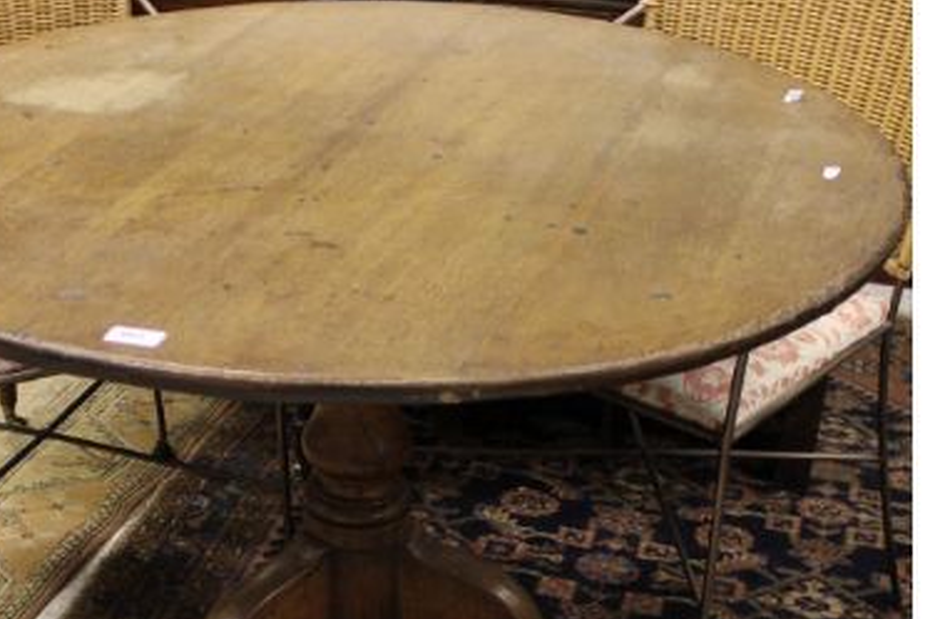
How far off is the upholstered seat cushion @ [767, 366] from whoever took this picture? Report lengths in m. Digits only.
2.17

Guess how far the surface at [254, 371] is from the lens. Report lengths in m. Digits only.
1.63

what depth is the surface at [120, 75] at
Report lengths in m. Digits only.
2.18

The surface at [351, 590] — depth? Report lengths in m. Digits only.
2.12

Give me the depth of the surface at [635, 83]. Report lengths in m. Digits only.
2.16

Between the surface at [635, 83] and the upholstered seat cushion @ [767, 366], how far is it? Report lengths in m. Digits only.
0.33

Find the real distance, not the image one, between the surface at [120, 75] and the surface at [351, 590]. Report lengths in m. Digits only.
0.60

